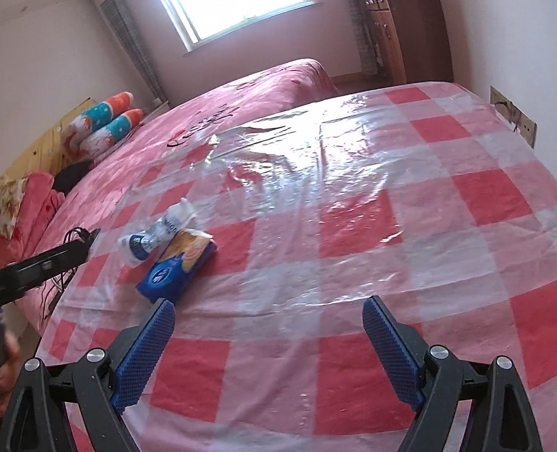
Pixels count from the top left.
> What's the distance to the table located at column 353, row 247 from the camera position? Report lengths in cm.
16.7 centimeters.
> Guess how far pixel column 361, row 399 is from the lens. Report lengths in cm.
10.0 centimeters.
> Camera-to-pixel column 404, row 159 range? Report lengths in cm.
20.8 centimeters.
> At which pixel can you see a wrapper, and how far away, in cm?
column 160, row 231, 23.4 centimeters
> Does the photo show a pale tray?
No.
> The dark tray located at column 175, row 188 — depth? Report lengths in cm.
I can't answer that: there isn't a dark tray in the photo.
